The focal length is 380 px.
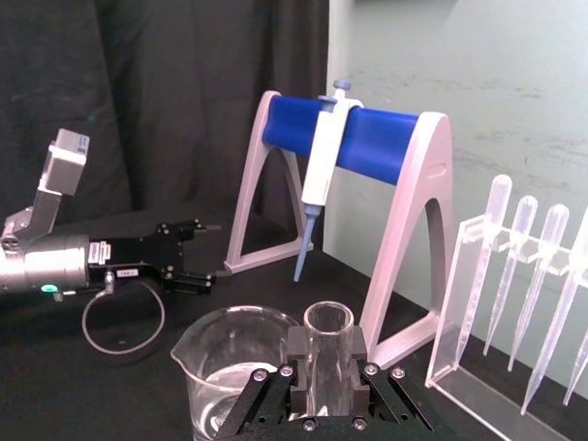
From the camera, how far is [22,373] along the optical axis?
1.335 ft

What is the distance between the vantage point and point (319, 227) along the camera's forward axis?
1026 mm

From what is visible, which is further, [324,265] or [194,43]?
[194,43]

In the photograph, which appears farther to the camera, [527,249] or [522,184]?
[522,184]

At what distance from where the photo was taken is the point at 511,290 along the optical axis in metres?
0.719

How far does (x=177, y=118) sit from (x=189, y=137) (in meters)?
0.047

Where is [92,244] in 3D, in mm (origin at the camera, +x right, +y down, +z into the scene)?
(-218, 26, 412)

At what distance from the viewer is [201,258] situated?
2.113 ft

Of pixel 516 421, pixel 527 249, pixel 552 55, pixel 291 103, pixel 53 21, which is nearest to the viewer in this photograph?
pixel 527 249

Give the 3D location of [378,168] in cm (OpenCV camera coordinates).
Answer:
(8.7, -5.4, 39.1)

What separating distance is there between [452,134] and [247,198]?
43.8 cm

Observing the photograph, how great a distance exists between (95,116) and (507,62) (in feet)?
2.444

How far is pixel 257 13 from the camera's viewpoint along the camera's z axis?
0.810 m

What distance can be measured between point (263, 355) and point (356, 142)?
238 mm

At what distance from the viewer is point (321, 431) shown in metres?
0.095

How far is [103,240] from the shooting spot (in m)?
0.421

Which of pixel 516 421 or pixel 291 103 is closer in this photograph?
pixel 516 421

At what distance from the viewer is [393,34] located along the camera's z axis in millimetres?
792

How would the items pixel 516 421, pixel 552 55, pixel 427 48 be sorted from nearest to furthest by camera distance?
pixel 516 421 → pixel 552 55 → pixel 427 48

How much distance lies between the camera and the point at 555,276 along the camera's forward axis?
65.2 cm

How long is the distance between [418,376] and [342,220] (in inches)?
26.36

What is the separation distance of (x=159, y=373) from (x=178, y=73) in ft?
1.991

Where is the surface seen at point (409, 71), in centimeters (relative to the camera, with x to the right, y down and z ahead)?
(23.9, -31.0, 78.6)
